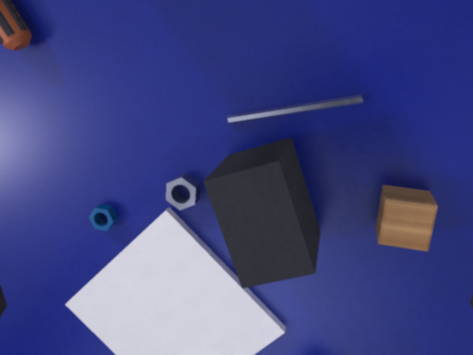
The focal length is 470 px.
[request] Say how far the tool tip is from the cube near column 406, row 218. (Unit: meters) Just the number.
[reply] 0.146
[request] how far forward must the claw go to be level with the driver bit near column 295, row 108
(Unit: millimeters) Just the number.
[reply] 148
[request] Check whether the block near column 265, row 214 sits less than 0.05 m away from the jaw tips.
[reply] no
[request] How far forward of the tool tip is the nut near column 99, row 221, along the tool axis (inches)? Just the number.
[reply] 6.1
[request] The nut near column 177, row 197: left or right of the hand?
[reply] left
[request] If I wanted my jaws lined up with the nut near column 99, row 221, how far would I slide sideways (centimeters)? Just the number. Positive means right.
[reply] -8.2
